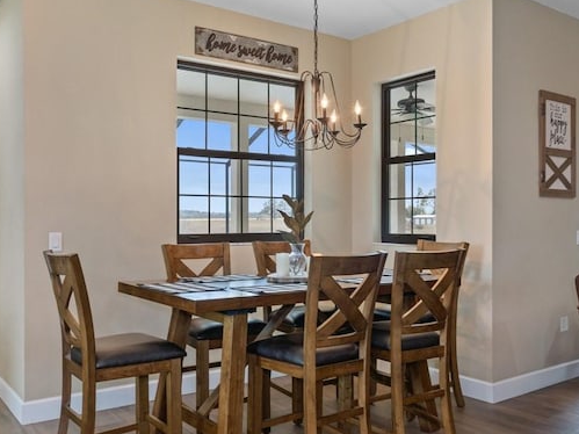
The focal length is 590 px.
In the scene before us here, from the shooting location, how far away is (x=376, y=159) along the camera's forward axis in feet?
16.4

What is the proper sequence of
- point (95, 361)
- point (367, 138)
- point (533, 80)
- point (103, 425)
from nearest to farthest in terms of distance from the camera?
1. point (95, 361)
2. point (103, 425)
3. point (533, 80)
4. point (367, 138)

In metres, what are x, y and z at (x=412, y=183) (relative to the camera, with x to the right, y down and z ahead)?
(1.01, -0.27, 4.81)

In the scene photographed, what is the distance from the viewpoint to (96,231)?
3872mm

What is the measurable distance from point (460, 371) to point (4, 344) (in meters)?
3.14

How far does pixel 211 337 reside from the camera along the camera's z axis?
323 cm

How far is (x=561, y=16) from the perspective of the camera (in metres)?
4.44

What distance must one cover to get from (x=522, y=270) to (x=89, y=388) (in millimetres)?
2987

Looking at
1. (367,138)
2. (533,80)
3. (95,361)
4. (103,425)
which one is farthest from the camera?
(367,138)

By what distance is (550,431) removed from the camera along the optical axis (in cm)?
333

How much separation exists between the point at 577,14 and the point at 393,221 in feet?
6.98

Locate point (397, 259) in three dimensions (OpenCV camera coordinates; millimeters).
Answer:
(503, 197, 2746)

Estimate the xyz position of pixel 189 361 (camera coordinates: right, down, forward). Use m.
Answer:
(-0.71, 1.02, 4.22)

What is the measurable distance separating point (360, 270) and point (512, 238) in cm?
190

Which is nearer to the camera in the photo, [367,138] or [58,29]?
[58,29]

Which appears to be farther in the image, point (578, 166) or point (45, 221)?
point (578, 166)

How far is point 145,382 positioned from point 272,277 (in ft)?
2.78

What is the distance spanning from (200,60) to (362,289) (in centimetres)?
240

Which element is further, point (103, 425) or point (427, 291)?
point (103, 425)

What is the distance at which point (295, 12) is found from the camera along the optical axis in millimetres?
4473

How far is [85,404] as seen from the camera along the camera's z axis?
2.60 metres

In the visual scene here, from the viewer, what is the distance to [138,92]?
4045 mm

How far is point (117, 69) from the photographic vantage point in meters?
3.96
